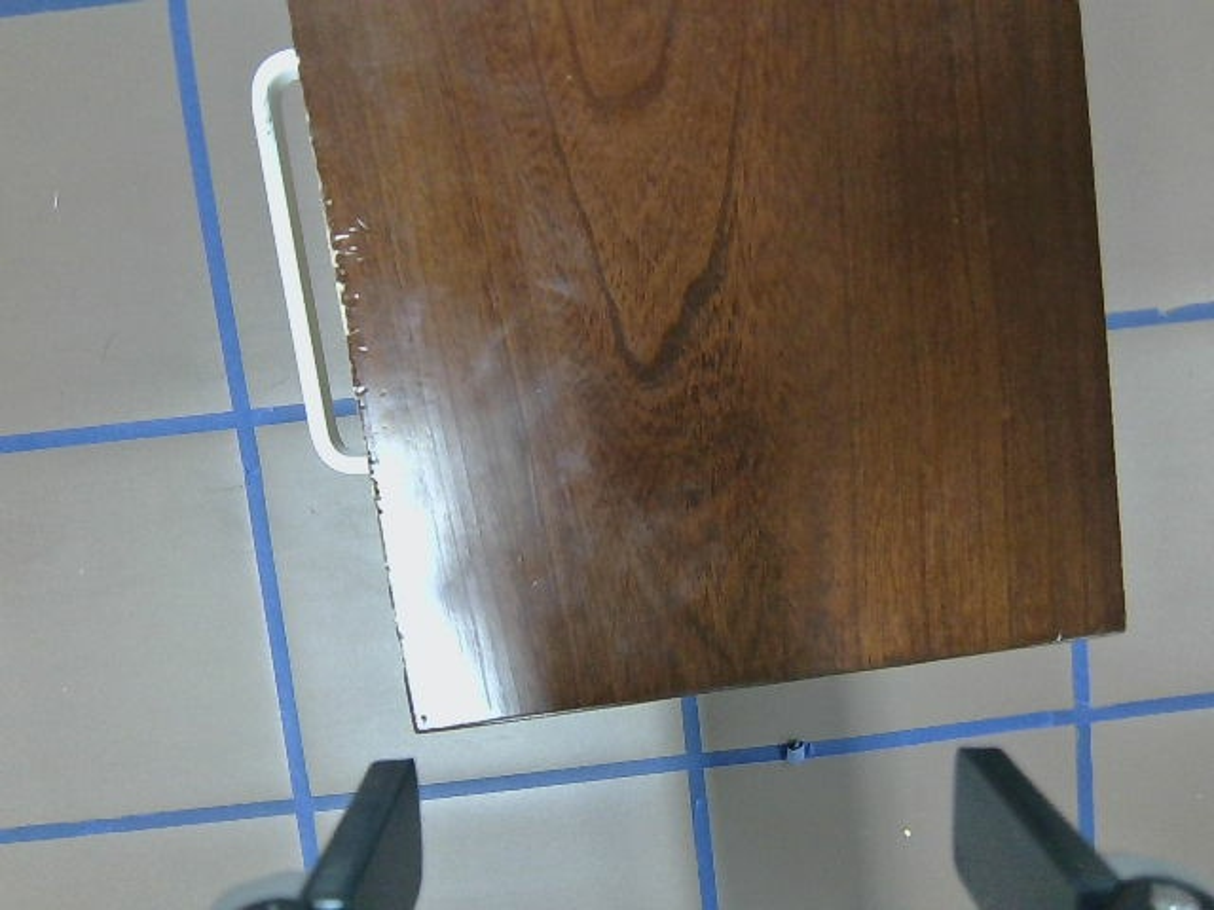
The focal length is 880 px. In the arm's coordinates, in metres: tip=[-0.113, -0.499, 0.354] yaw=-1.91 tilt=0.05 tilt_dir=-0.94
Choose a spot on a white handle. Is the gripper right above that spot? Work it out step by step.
White handle: at (279, 71)
Where the gripper would land: (639, 589)
Error right in the picture ≈ -0.132 m
Error up in the picture ≈ 0.196 m
Picture right, in the arm's axes = (cos(yaw), sin(yaw)) = (cos(-1.91), sin(-1.91)) = (-0.333, -0.943)
Picture up, in the arm's axes = (-sin(yaw), cos(yaw)) = (0.943, -0.333)
Move = error right · picture right + error up · picture up = -0.132 · (-0.333, -0.943) + 0.196 · (0.943, -0.333) = (0.229, 0.059) m
Goal = tip + move = (-0.113, -0.499) + (0.229, 0.059) = (0.116, -0.440) m
Length of the move = √(0.229² + 0.059²) = 0.236 m
Lined up (within 0.02 m)? 0.236 ≥ 0.02, so no
